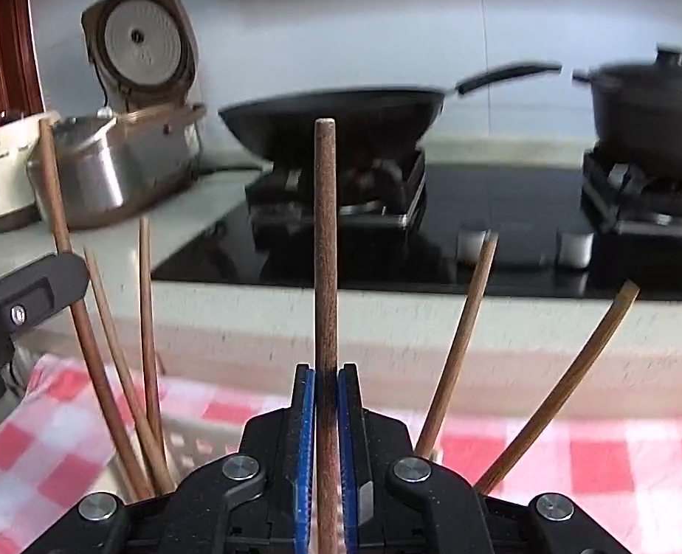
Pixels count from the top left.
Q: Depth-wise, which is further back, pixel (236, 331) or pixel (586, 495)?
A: From the camera's viewpoint, the farther of pixel (236, 331) and pixel (586, 495) is pixel (236, 331).
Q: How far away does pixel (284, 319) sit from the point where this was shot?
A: The distance between the lens and pixel (284, 319) is 39.1 cm.
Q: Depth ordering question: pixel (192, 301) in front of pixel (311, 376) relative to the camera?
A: No.
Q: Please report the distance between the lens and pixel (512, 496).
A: Seen from the camera, pixel (512, 496) lies at a depth of 30.4 cm.
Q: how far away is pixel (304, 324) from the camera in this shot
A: The image puts pixel (304, 324) at a depth of 38.3 cm.
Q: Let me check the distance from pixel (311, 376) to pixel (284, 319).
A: The straight-line distance between pixel (311, 376) and pixel (284, 319) is 27.6 cm.
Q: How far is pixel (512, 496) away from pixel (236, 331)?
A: As the crow flies, pixel (512, 496) to pixel (236, 331) is 26.5 cm.
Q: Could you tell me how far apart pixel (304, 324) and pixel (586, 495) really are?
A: From pixel (304, 324) to pixel (586, 495) it is 27.4 cm.
